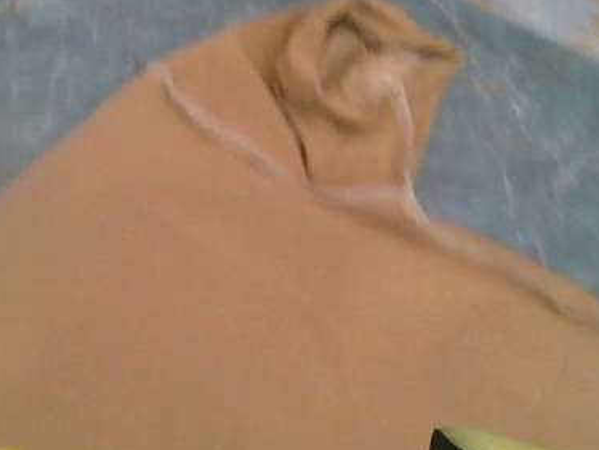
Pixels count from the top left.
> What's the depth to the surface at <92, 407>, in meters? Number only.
0.278
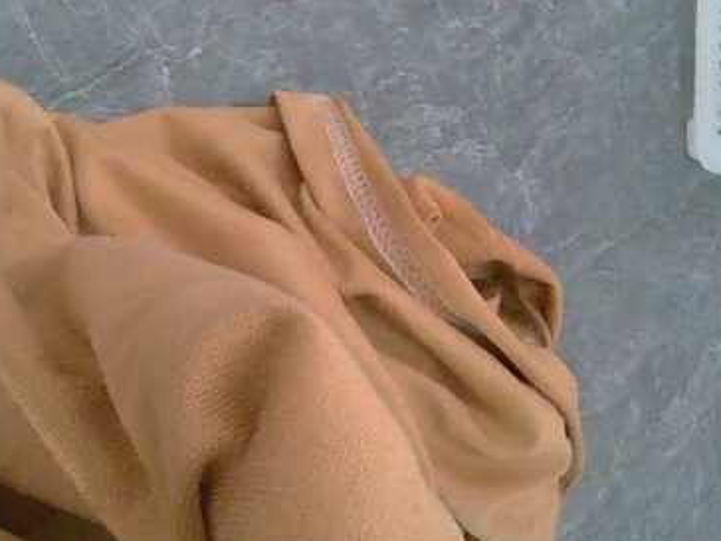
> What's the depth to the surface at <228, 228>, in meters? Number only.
0.180
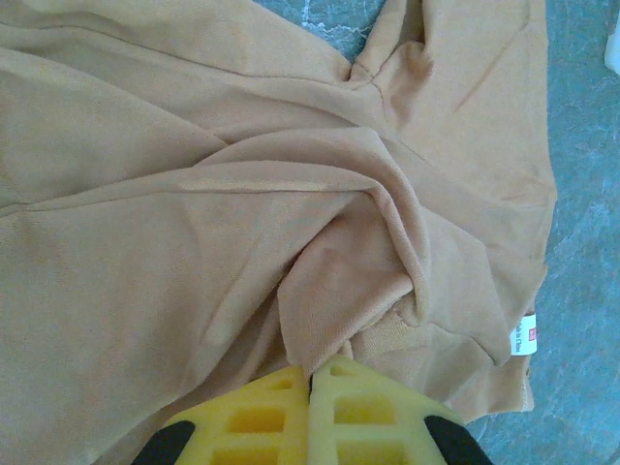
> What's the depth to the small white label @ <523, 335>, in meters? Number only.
0.232
